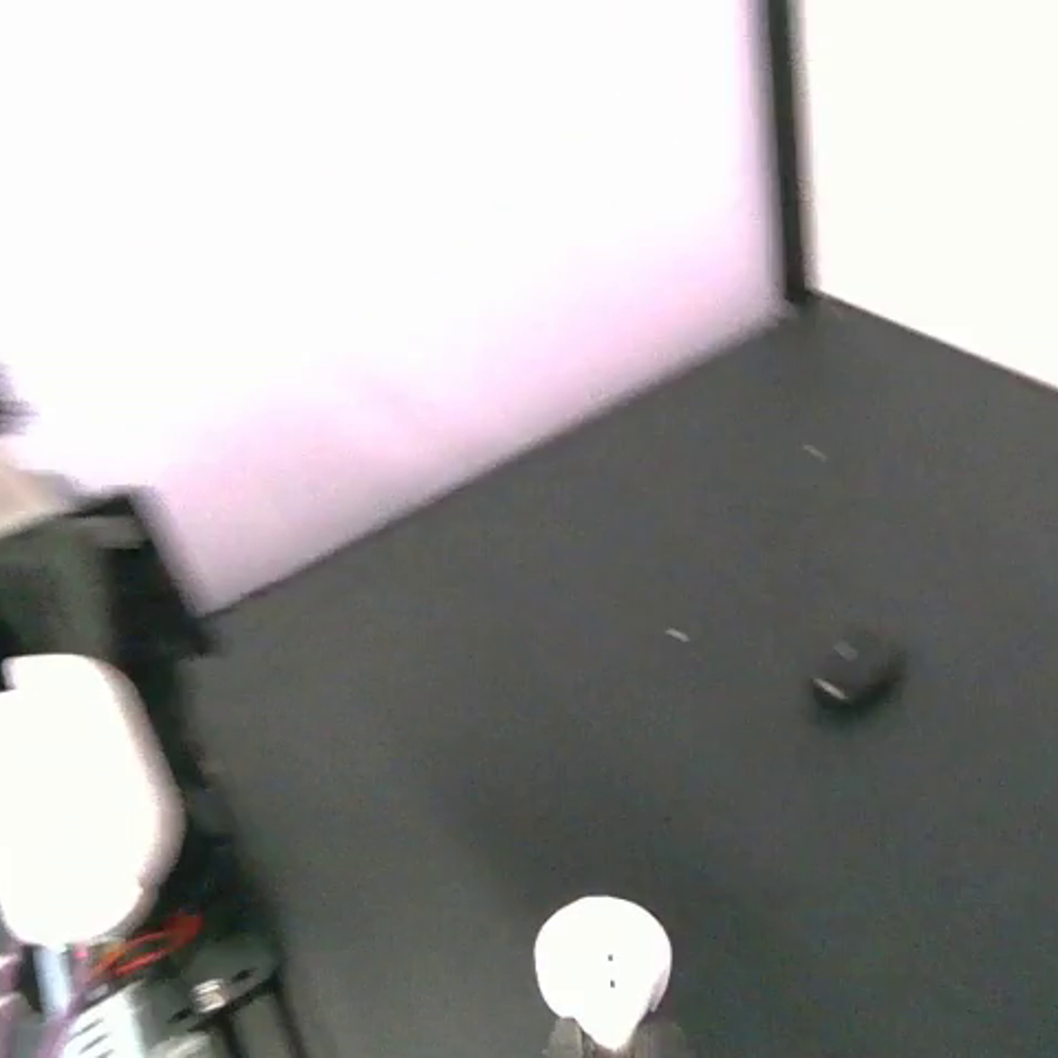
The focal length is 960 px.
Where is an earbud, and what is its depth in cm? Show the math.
Pixel: (605, 948)
Opposite edges: (547, 924), (658, 1004)
Apparent size = sqrt((658 - 547)^2 + (1004 - 924)^2) = 137 px
Physical size ≈ 1.5 cm
Depth = focal length * physical size / apparent size = 960 * 1.5 / 137 = 10.5 cm
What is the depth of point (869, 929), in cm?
48.7
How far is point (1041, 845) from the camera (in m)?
0.50
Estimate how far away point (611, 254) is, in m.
0.92
